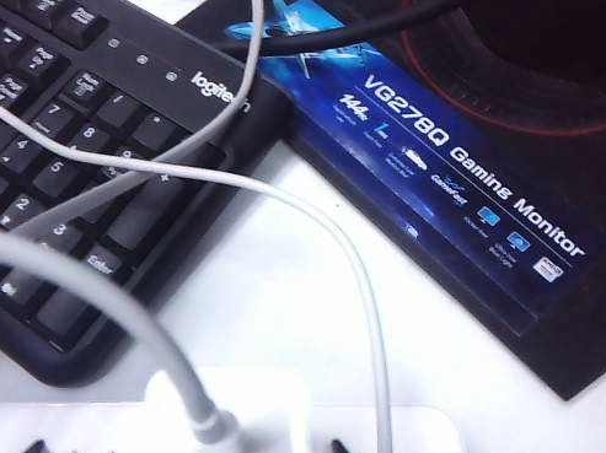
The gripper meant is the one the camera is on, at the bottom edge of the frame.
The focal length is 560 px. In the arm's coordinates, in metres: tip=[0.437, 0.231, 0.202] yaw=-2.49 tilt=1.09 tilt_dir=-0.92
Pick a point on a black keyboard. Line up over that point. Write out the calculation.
Black keyboard: pixel (102, 75)
Where the gripper would land: (190, 450)
Error right in the image ≈ -0.054 m
Error up in the image ≈ 0.160 m
Image right, in the arm's axes = (cos(yaw), sin(yaw)) = (cos(-2.49), sin(-2.49)) = (-0.795, -0.606)
Image up, in the arm's axes = (-sin(yaw), cos(yaw)) = (0.606, -0.795)
Move = error right · image right + error up · image up = -0.054 · (-0.795, -0.606) + 0.160 · (0.606, -0.795) = (0.140, -0.094) m
Goal = tip + move = (0.437, 0.231) + (0.140, -0.094) = (0.577, 0.137) m
Length of the move = √(0.140² + (-0.094)²) = 0.169 m
Lined up to begin with (within 0.02 m)? 0.169 ≥ 0.02, so no
